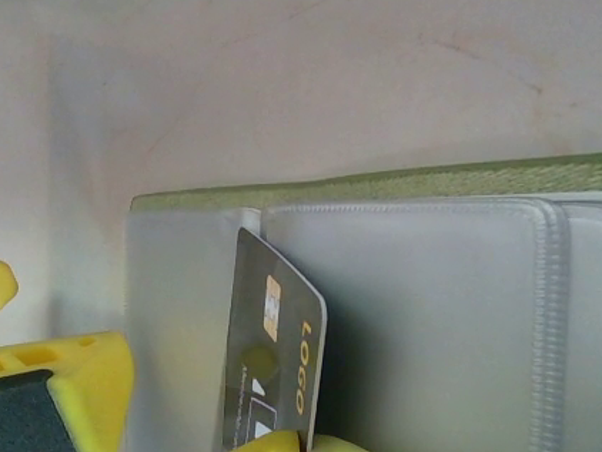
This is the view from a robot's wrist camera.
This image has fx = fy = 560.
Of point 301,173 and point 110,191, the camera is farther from point 110,191.
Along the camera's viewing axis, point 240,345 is 12.9 cm out.
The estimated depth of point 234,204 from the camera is 14.1 cm.
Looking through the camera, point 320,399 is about 11.5 cm away.
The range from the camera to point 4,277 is 22.3 cm.
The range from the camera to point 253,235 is 12.8 cm.
